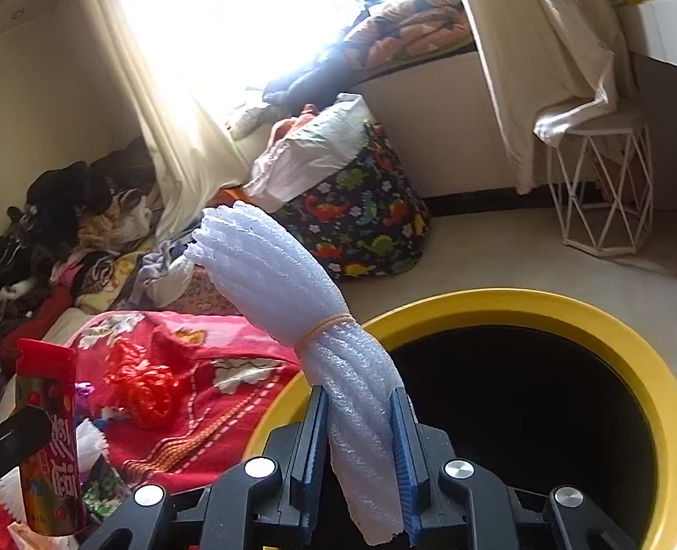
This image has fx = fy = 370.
<question>Depth estimate for the bin at pixel column 666, row 394, please.</question>
<answer>Roughly 12 cm.</answer>
<question>Pick the farther one: the surface at column 648, row 321 or the surface at column 465, row 138.</question>
<answer>I think the surface at column 465, row 138.</answer>
<question>Is the surface at column 252, row 21 or the surface at column 383, row 253 the nearer one?</question>
<answer>The surface at column 383, row 253 is closer to the camera.</answer>
<question>Need depth of the surface at column 500, row 237 from the camera.</question>
<answer>The surface at column 500, row 237 sits about 121 cm away.</answer>
<question>Camera distance of the surface at column 115, row 432?</question>
<answer>Roughly 32 cm from the viewpoint.</answer>
